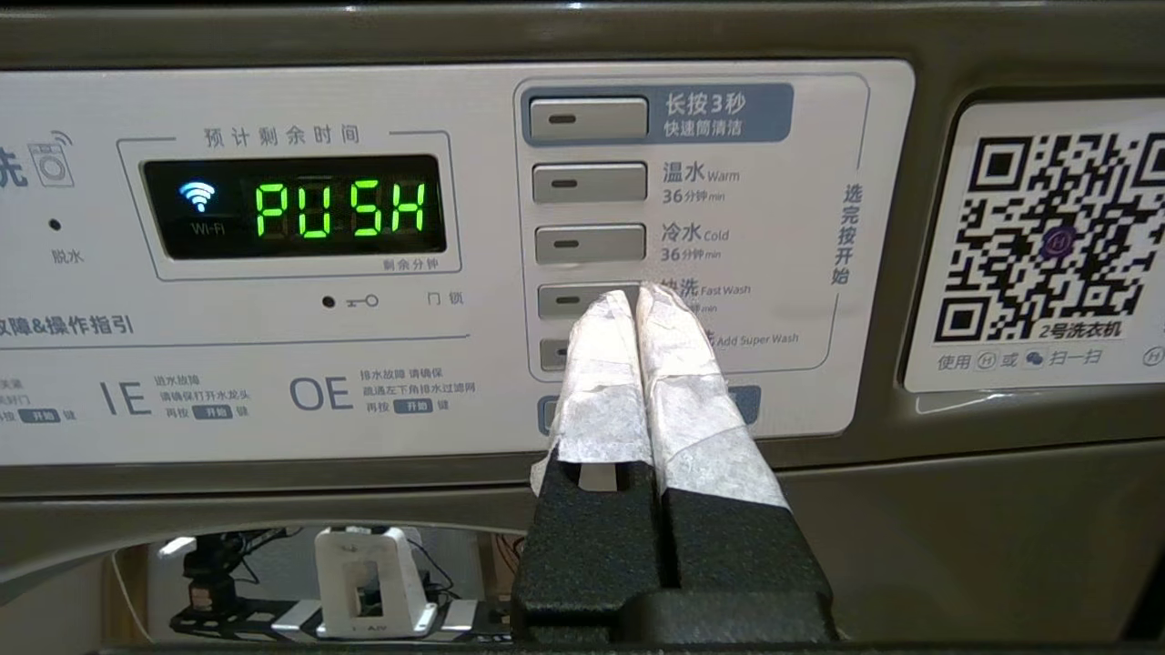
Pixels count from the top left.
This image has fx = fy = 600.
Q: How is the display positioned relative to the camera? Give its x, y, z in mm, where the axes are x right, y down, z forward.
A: -68, -33, 155
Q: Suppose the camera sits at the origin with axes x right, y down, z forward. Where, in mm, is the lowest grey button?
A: -5, -38, 156
